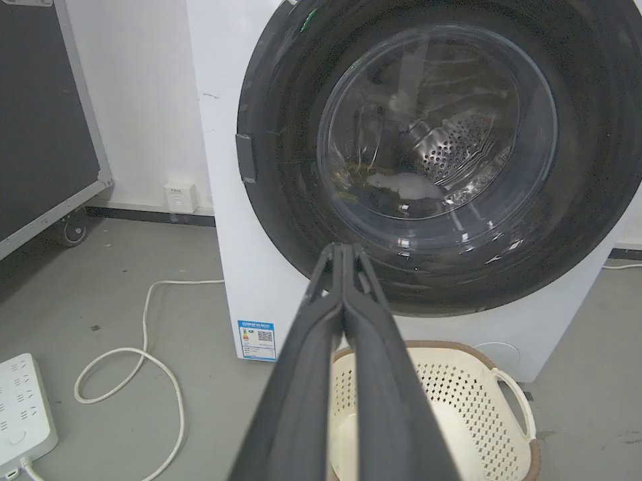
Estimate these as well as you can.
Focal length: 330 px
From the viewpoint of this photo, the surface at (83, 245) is 1.095 meters away.
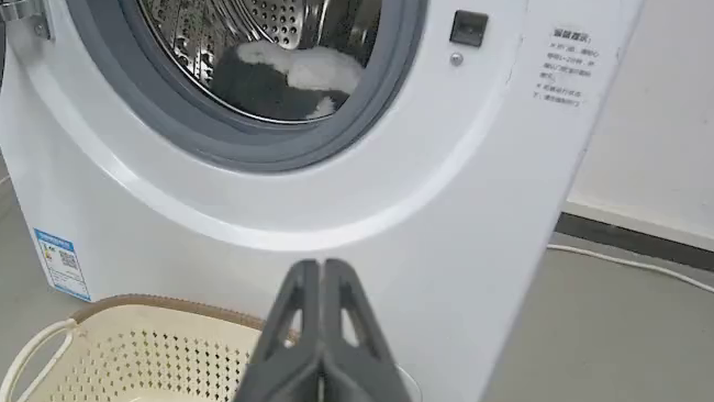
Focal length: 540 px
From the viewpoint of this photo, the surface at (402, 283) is 0.499 meters away.
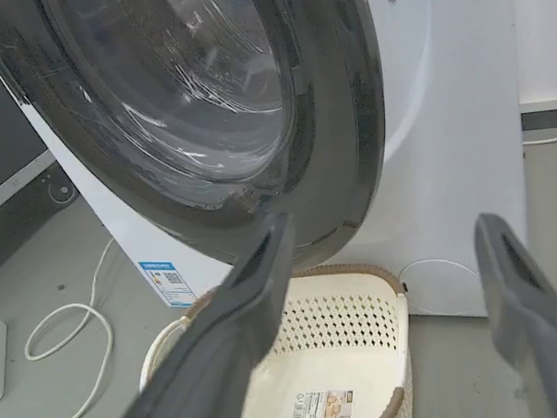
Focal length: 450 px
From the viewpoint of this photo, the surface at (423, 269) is 0.559 meters away.
